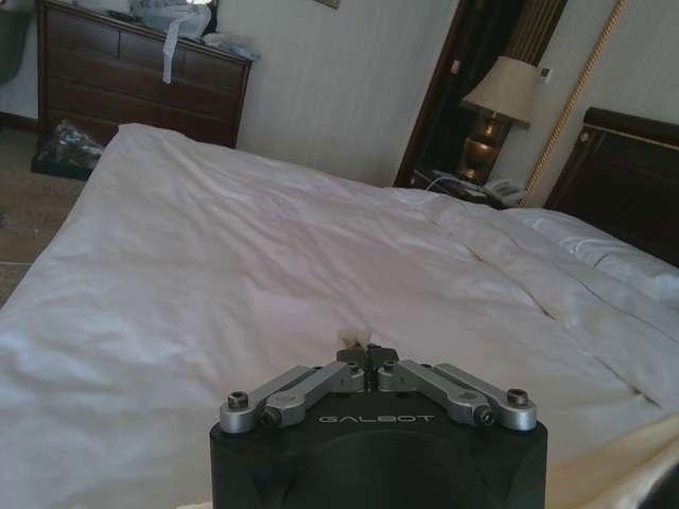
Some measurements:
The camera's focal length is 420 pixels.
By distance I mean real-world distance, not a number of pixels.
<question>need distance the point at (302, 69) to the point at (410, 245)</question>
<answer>roughly 2.62 m</answer>
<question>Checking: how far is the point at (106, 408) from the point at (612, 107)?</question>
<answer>roughly 2.51 m</answer>
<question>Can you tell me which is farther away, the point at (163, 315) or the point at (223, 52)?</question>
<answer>the point at (223, 52)</answer>
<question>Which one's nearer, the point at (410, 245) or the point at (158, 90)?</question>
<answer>the point at (410, 245)</answer>
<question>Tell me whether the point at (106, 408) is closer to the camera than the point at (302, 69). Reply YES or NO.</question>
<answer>YES</answer>
